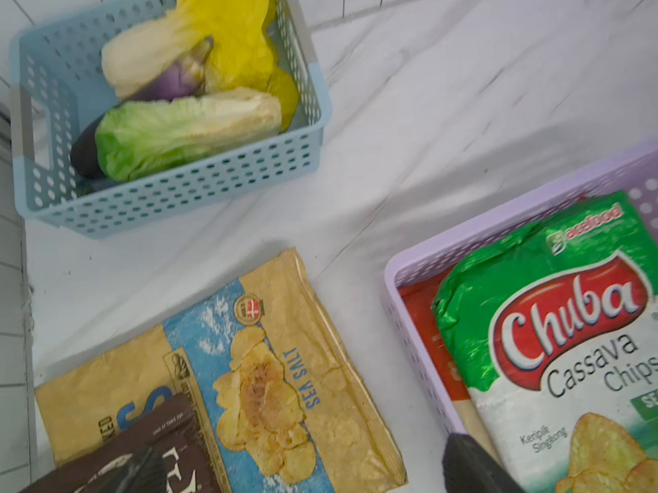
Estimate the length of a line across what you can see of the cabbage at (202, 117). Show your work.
Physical size ≈ 17.6 cm
Endpoints: (97, 151), (273, 96)
Size in pixels = sqrt((273 - 97)^2 + (151 - 96)^2) = 184 px
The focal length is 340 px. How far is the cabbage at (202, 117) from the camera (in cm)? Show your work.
Depth = focal length * physical size / size in pixels = 340 * 17.6 / 184 = 32.5 cm
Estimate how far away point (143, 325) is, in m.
0.354
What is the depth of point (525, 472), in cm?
23.8
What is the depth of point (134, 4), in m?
0.356
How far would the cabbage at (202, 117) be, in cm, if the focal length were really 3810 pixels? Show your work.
Depth = focal length * physical size / size in pixels = 3810 * 17.6 / 184 = 364.4 cm
